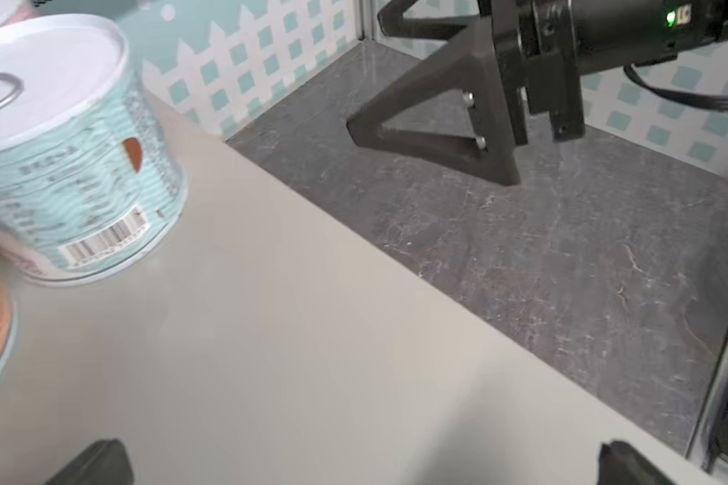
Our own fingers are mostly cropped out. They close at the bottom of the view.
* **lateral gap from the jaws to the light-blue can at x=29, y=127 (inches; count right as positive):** -4
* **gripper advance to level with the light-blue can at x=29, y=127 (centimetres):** 7
